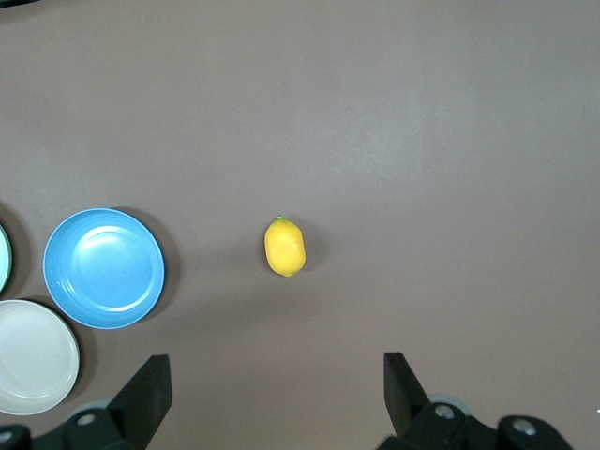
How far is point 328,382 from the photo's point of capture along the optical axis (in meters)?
0.604

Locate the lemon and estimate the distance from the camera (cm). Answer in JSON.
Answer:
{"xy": [284, 247], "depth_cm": 52.4}

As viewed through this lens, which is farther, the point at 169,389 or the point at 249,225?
the point at 249,225

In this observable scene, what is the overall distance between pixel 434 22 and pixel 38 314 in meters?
0.784

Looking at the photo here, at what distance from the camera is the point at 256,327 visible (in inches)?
23.65

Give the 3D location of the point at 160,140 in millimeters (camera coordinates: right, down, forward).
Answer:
(-227, -138, 579)

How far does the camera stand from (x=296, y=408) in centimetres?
61.0

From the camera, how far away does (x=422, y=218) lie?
22.66 inches

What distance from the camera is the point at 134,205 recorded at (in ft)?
1.933

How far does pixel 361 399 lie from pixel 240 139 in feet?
1.551

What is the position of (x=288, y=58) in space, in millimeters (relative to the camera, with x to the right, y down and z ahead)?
(-22, -261, 561)

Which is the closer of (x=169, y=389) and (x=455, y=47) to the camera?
(x=169, y=389)

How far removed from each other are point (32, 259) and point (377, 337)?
1.933ft

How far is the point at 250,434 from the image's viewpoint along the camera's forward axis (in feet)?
2.022

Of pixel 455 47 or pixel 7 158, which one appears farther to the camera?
pixel 7 158

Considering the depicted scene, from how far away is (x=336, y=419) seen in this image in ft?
1.997

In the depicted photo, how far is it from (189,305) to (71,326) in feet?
0.679

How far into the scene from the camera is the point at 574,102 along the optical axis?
55.2 cm
